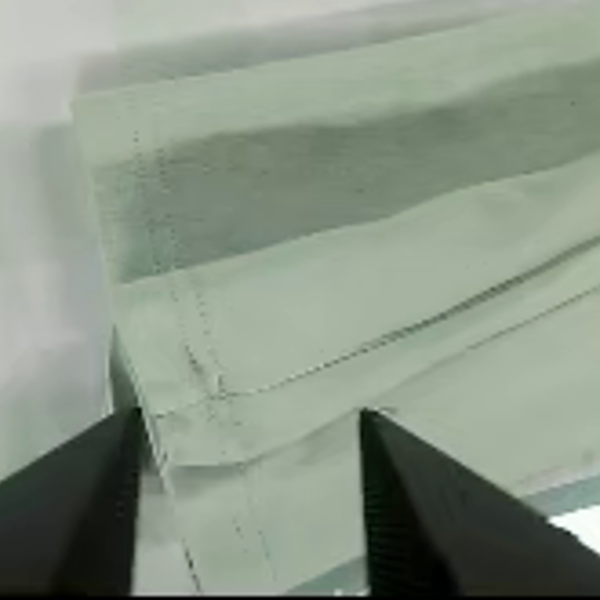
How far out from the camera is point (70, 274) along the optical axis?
0.801ft

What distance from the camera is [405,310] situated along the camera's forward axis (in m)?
0.284

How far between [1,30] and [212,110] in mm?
60

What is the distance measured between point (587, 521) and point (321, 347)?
0.139 meters

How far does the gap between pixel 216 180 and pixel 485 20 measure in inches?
3.92

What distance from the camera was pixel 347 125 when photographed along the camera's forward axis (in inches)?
10.39

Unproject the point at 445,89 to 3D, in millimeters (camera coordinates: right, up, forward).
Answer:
(45, 66, 273)

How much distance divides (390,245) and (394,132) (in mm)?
35

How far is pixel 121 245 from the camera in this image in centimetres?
24.8

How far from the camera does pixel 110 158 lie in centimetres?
24.1

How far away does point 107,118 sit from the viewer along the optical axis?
9.41 inches

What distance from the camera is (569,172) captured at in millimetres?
298

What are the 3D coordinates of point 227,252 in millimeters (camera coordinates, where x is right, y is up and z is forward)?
(-22, 14, 262)

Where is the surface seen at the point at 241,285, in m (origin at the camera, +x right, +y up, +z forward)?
(-0.018, 0.004, 0.265)

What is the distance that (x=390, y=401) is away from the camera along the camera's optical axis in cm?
29.2

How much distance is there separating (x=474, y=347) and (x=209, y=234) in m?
0.103

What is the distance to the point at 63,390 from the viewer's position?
0.250m

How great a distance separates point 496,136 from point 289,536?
0.482ft

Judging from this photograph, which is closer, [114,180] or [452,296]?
[114,180]
